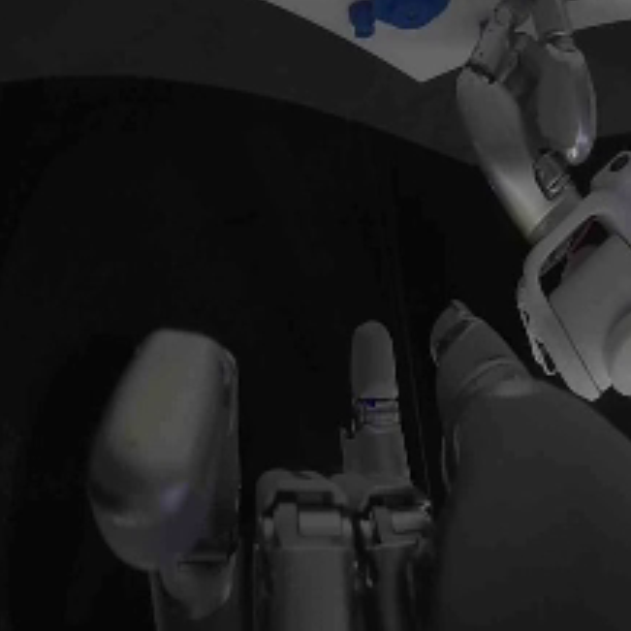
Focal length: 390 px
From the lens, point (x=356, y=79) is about 44.4 cm away.
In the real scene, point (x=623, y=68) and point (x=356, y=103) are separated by 34.3 cm, point to point.
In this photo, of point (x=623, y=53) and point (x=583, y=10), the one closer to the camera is point (x=583, y=10).
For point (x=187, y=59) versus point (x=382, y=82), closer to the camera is point (x=187, y=59).
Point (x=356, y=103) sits 50.5 cm from the camera.
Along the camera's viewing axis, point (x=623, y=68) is 36.3 cm out.
